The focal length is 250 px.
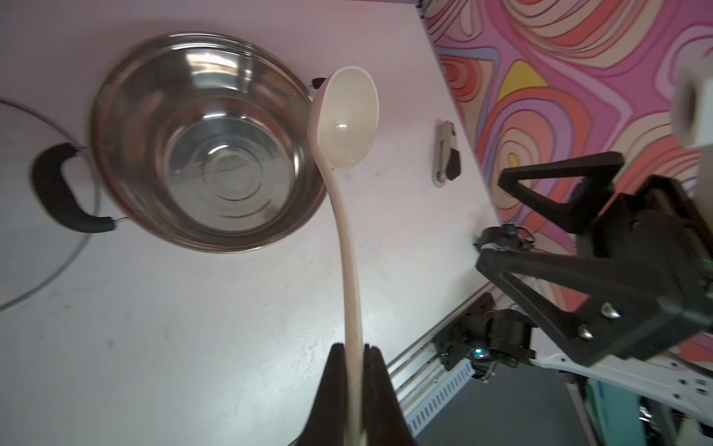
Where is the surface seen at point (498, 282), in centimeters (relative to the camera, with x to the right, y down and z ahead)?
(9.3, 3.9, 16.4)

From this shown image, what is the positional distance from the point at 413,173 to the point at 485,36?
39.0cm

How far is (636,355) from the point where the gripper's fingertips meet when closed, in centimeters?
15.2

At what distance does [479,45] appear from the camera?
0.647 metres

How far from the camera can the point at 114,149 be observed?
0.269 meters

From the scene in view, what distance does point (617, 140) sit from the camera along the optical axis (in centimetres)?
48.5

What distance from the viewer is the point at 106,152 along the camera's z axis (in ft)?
0.845

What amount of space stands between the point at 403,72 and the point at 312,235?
44.3 cm

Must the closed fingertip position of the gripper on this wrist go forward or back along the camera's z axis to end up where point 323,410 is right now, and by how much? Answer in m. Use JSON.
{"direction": "back", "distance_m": 0.031}

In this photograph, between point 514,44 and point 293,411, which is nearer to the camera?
point 293,411

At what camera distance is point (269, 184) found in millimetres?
430

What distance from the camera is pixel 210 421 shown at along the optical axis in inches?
13.37

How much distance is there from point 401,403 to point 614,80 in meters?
0.688

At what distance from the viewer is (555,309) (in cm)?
15.5

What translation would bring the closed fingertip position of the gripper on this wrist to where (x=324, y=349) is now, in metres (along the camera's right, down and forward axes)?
(-0.057, 0.155, 0.327)

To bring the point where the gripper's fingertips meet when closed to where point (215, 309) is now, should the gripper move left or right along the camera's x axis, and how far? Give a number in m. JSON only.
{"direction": "left", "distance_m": 0.207}

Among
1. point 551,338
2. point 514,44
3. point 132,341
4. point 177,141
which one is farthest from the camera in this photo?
point 514,44

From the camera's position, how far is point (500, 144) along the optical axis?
0.674 metres

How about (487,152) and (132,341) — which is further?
(487,152)

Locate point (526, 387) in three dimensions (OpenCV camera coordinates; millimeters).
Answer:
(408, 378, 601)

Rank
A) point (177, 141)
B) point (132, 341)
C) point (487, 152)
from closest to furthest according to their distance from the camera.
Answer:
point (132, 341), point (177, 141), point (487, 152)

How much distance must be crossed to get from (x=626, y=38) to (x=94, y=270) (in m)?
0.893

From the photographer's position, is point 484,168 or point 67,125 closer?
point 67,125

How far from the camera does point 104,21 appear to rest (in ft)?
1.183

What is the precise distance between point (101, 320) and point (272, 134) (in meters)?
0.333

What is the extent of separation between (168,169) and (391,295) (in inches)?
16.66

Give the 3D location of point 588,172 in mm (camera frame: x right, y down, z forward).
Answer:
(179, -34, 193)
